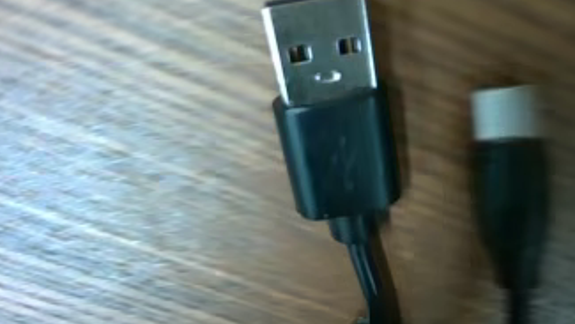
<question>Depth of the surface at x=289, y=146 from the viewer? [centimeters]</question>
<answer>~8.0 cm</answer>
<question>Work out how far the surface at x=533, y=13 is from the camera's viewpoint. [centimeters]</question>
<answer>~7.2 cm</answer>
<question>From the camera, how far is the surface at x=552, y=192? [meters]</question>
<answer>~0.081 m</answer>
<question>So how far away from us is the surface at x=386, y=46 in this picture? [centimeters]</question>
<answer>~7.7 cm</answer>
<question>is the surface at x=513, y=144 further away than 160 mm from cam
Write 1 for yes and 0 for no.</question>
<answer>0</answer>
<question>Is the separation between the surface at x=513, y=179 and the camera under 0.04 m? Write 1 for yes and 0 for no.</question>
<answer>0</answer>
